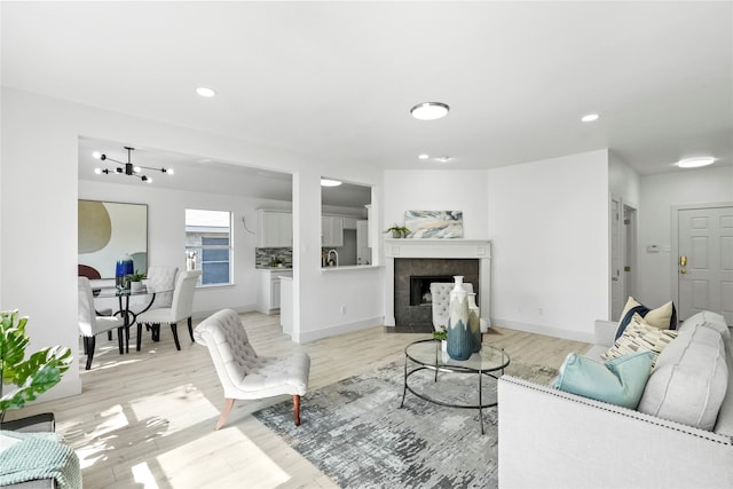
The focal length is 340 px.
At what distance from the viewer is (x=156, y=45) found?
2.11 metres

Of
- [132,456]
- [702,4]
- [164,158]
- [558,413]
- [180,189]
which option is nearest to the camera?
[558,413]

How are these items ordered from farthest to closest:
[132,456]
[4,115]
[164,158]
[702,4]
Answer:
1. [164,158]
2. [4,115]
3. [132,456]
4. [702,4]

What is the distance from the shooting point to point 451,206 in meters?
5.60

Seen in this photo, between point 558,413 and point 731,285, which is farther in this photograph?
point 731,285

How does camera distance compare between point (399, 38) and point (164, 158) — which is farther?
point (164, 158)

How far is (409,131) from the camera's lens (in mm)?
3715

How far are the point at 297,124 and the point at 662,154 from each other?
4.89 meters

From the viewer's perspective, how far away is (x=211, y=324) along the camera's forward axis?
2385mm

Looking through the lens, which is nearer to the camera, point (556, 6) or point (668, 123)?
point (556, 6)

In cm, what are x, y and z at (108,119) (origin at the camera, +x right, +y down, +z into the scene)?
(-234, -113, 309)

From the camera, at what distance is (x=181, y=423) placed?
2.49 meters

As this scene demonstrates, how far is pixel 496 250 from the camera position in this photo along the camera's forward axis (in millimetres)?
5500

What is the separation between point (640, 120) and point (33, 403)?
6.00 m

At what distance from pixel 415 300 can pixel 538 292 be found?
1858 millimetres

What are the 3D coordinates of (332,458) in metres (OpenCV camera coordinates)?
(-0.20, 1.29, 2.06)

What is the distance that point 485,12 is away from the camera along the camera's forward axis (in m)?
1.81

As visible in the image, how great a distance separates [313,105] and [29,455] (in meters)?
2.81

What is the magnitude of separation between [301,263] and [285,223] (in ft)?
8.85

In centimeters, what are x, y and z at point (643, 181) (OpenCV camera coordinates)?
(495, -113, 611)

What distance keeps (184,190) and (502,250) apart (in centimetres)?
548

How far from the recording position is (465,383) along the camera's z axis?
317 cm

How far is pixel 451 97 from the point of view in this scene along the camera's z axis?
2887mm
